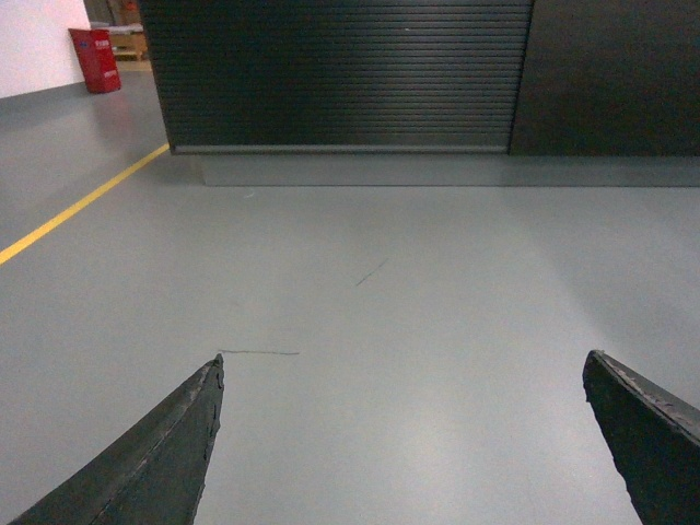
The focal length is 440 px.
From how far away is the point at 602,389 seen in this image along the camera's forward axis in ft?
0.293

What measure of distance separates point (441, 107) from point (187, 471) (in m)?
1.663

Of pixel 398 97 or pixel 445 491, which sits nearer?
pixel 445 491

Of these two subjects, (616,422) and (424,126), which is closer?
(616,422)

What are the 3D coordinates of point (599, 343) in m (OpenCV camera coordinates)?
(0.512, 0.154, 0.942)

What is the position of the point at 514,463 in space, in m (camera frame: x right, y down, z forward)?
(0.249, 0.309, 0.710)

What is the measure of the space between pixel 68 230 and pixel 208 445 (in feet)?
5.482

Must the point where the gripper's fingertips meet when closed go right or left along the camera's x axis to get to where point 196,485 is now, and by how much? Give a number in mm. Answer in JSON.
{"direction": "left", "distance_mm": 41}

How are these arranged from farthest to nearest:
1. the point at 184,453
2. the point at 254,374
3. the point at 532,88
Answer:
the point at 532,88 → the point at 254,374 → the point at 184,453

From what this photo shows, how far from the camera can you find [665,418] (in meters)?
0.076

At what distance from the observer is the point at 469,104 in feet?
5.171

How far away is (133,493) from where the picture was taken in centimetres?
6.5

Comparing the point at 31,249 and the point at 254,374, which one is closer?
the point at 254,374

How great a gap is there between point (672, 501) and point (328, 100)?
1.656 metres

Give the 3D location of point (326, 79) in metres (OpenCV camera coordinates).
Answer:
(-0.119, -0.681, 1.548)

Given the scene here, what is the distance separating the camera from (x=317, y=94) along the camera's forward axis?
1574mm

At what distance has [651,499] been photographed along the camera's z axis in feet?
0.255

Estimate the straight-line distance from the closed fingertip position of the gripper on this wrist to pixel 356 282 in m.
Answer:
1.073

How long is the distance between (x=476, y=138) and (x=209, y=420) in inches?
66.74

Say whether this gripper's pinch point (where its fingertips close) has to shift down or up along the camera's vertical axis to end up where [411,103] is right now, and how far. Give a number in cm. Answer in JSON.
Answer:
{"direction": "up", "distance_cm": 63.1}

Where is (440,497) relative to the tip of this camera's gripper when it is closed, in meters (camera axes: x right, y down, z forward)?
(0.112, 0.317, 0.563)

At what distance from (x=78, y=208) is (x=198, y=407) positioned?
186.7 centimetres

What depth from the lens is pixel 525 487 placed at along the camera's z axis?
2.215 ft

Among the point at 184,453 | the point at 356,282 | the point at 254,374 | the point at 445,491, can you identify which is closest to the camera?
the point at 184,453

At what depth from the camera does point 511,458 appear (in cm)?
71.8

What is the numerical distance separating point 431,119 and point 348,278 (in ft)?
2.504

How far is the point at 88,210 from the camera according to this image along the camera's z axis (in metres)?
1.615
